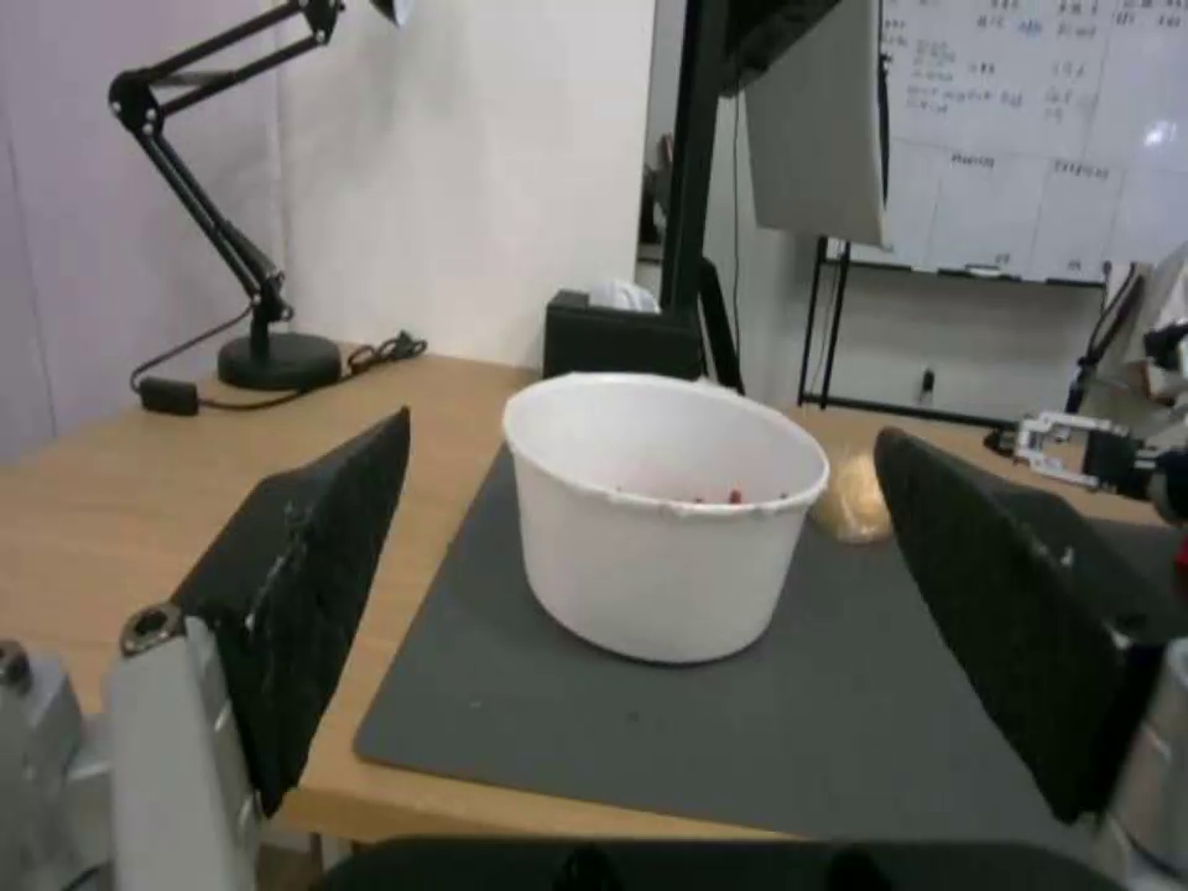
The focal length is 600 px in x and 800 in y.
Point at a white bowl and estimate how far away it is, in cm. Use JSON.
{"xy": [662, 577], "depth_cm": 34.5}
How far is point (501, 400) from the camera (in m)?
0.781
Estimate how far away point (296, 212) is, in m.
0.891
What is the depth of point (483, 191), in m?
0.862
